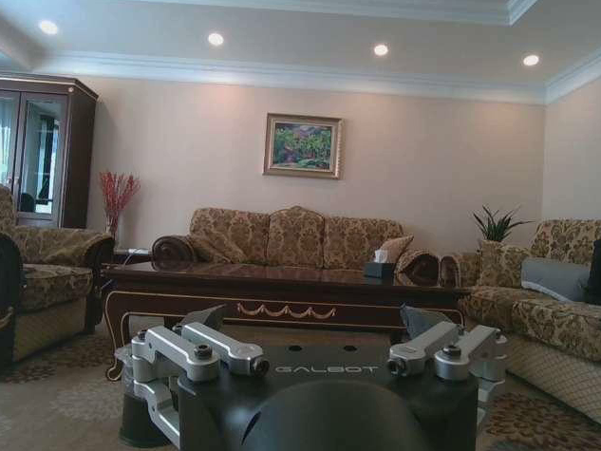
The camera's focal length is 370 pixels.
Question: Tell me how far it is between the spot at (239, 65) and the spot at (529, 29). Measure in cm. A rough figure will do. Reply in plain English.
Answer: The distance separating the spot at (239, 65) and the spot at (529, 29) is roughly 266 centimetres.

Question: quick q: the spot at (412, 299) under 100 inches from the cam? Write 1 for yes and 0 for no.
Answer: 1

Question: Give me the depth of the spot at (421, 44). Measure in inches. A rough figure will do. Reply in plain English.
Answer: In this image, the depth of the spot at (421, 44) is roughly 133 inches.

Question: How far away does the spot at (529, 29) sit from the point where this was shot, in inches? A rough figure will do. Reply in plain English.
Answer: Along the camera's viewing axis, the spot at (529, 29) is 121 inches out.

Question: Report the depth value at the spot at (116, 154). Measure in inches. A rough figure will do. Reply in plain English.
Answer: The spot at (116, 154) has a depth from the camera of 151 inches.

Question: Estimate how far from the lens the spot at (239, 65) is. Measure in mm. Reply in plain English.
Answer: From the lens, the spot at (239, 65) is about 3892 millimetres away.

